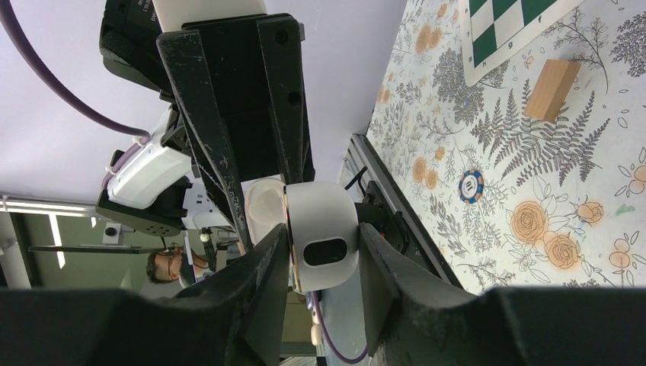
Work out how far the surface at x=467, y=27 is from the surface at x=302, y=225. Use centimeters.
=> Best guess: 41.4 cm.
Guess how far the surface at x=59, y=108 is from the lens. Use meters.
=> 0.709 m, roughly.
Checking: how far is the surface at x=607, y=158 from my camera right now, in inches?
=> 9.5 in, roughly.
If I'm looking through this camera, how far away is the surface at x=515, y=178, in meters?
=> 0.323 m.
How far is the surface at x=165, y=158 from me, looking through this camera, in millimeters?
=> I'd estimate 355 mm.
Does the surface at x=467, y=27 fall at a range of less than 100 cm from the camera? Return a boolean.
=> True
